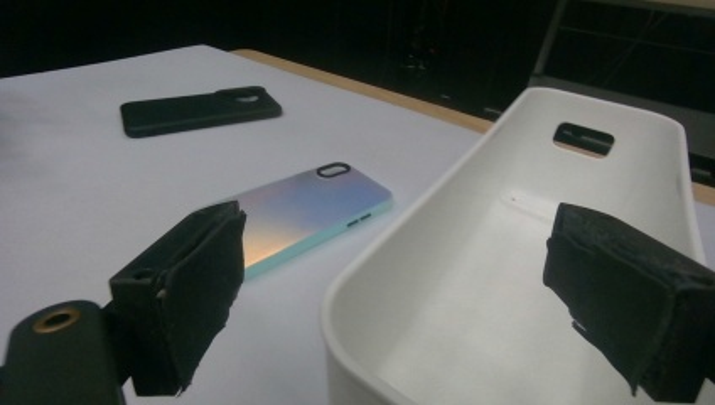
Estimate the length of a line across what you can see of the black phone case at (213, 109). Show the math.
Real span ≈ 15.9 cm
Edges: (123, 121), (275, 101)
Span in pixels = √((275 - 123)² + (121 - 101)²) = 153 px
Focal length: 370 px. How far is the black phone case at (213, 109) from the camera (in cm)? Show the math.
Depth = focal length × real span / span in pixels = 370 × 15.9 / 153 = 38.5 cm
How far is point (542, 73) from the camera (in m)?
1.53
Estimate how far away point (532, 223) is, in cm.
29.1
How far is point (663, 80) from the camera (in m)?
1.43
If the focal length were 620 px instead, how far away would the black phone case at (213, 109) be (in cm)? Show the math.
Depth = focal length × real span / span in pixels = 620 × 15.9 / 153 = 64.4 cm
